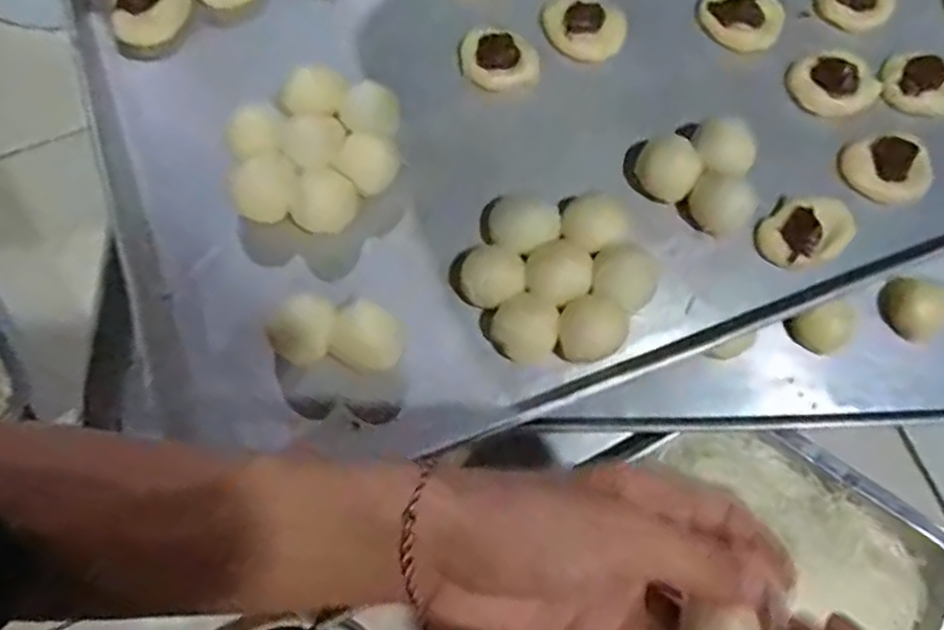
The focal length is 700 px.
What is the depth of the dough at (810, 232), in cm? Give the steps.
Endpoints: (752, 239), (855, 224)
True size: about 6.9 cm
Size in the image = sqrt((855 - 752)^2 + (239 - 224)^2) = 104 px
Depth = focal length * true size / size in the image = 700 * 6.9 / 104 = 46.4 cm
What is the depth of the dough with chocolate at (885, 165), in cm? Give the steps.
Endpoints: (837, 169), (932, 169)
True size: about 6.6 cm
Size in the image = 932 - 837 = 95 px
Depth = focal length * true size / size in the image = 700 * 6.6 / 95 = 48.6 cm
